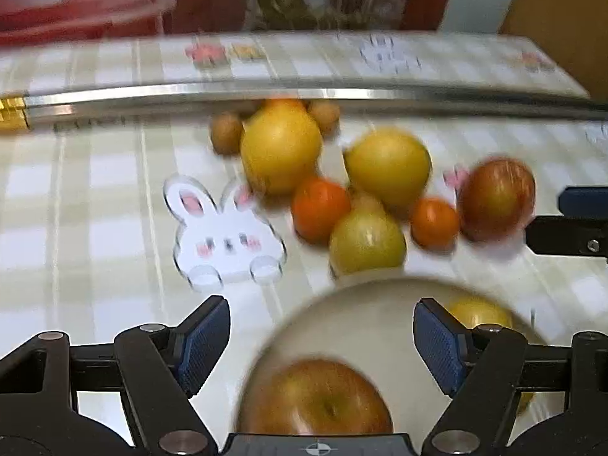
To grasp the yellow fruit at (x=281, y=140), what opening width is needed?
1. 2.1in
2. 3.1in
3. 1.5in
1
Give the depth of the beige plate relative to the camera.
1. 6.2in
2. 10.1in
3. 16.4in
2
